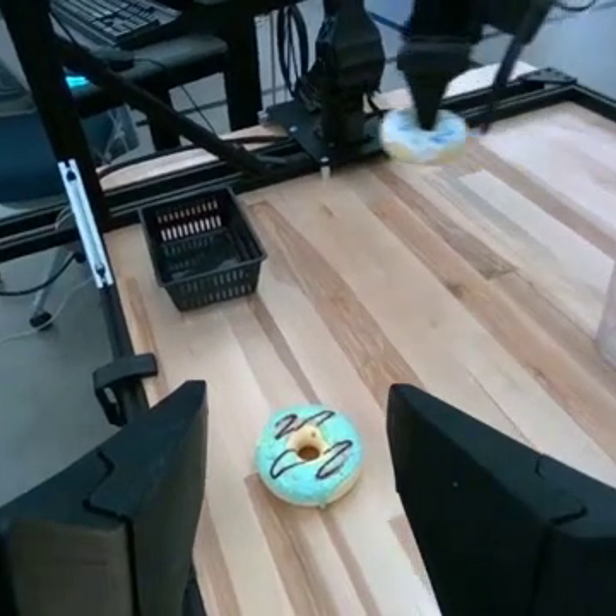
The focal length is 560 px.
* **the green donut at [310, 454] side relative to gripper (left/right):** Right
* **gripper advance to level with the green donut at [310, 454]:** 0.26 m
